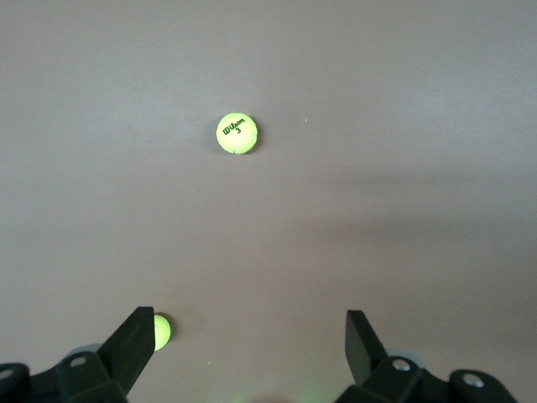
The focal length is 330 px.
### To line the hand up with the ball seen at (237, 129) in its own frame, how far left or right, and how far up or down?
left: 1.7 in / up: 6.0 in

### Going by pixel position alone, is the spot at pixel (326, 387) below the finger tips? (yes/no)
yes

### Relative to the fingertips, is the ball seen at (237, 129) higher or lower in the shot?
higher

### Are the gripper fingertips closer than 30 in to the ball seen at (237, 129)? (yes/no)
yes

